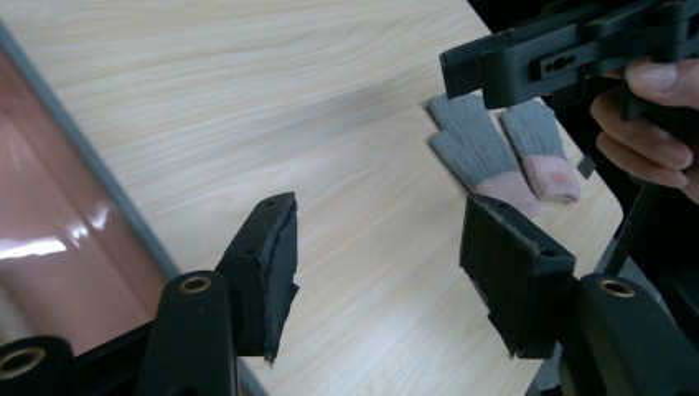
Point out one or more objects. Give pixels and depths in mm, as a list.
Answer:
- table [249, 91]: 285 mm

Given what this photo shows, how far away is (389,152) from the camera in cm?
32.9

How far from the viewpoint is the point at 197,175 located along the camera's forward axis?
0.238 m

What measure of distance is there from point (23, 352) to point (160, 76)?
0.246 meters

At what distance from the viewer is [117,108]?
233 mm

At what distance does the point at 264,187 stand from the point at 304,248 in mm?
52

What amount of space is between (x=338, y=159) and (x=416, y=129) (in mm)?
103

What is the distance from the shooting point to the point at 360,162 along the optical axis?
30.8 cm

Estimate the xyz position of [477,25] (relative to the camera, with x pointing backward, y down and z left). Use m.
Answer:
(-0.506, -0.245, -0.184)

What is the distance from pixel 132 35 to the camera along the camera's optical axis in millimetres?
258

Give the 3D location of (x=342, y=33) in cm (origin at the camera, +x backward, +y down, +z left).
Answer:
(-36.4, -16.7, 0.6)

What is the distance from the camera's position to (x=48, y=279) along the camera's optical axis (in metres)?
0.181

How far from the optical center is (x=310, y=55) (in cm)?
33.2

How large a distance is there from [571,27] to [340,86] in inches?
8.54

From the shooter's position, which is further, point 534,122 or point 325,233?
point 534,122

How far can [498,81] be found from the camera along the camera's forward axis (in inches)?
5.70

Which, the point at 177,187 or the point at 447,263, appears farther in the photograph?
the point at 447,263

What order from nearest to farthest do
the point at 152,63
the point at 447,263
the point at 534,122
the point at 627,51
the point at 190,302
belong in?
the point at 190,302
the point at 627,51
the point at 152,63
the point at 447,263
the point at 534,122
